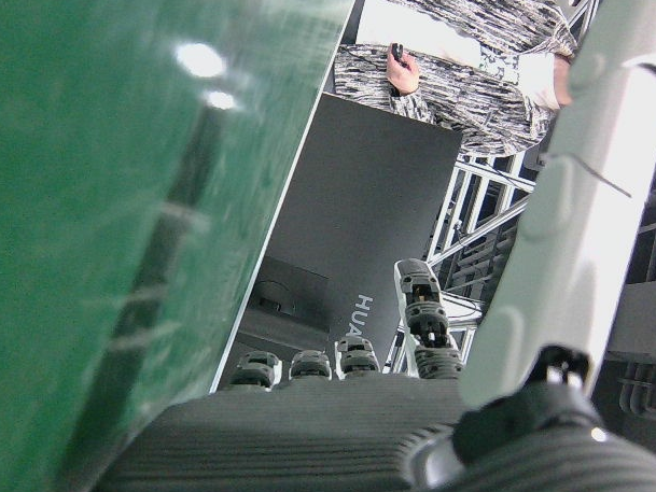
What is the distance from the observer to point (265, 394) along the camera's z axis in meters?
0.10

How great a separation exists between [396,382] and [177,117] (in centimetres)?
6.5

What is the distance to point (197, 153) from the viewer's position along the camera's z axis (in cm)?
8.5

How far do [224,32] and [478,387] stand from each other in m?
0.07

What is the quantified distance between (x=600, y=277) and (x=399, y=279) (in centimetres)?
16.7

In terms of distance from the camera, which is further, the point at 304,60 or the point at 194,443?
the point at 304,60

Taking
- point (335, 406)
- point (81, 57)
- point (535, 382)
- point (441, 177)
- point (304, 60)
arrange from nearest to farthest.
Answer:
point (81, 57)
point (535, 382)
point (335, 406)
point (304, 60)
point (441, 177)

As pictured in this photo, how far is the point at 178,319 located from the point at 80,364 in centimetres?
5.0

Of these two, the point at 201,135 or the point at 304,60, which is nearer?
the point at 201,135

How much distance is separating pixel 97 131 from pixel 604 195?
0.213 ft

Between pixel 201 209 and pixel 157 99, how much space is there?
0.04 m

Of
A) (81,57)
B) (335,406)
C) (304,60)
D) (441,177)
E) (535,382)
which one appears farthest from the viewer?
(441,177)

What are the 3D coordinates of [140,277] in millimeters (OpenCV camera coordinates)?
(-30, 5, 80)

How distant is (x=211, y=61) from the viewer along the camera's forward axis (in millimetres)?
76

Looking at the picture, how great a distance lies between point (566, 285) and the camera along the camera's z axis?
0.07m

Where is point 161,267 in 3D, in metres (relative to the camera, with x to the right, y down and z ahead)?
(-0.030, 0.004, 0.090)

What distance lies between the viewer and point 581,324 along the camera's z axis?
6.7 cm

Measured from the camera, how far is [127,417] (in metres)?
0.10

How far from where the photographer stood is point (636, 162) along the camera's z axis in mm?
70

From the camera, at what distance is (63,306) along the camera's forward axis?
0.189 feet

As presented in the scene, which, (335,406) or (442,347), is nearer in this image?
(335,406)

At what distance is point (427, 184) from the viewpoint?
0.57 meters

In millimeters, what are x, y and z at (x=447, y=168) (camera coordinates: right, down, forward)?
(135, -88, 568)
